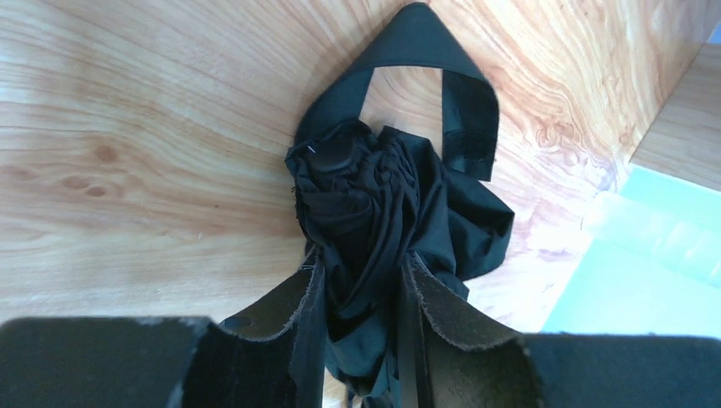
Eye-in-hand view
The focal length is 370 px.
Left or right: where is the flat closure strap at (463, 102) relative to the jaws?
right
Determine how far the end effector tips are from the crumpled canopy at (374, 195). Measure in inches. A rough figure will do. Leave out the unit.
1
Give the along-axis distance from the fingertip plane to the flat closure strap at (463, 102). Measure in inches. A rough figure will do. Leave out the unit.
3
